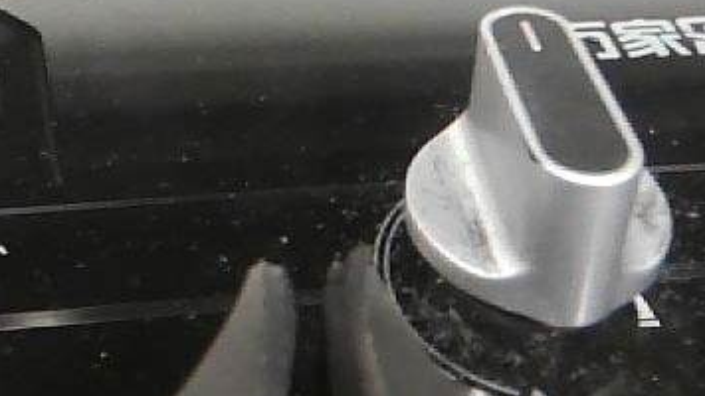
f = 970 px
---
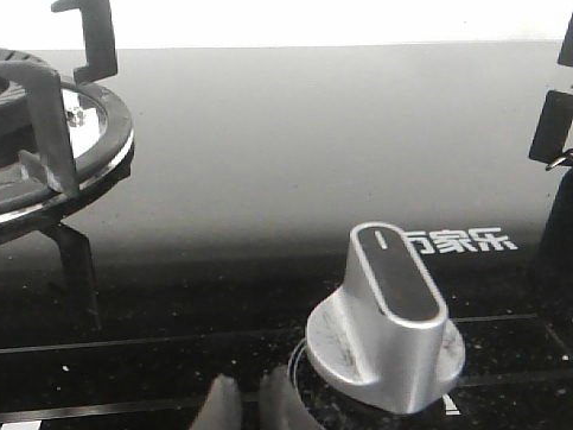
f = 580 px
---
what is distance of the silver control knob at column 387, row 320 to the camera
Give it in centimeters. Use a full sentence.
Relative to the camera, the silver control knob at column 387, row 320 sits at a depth of 14 centimetres.
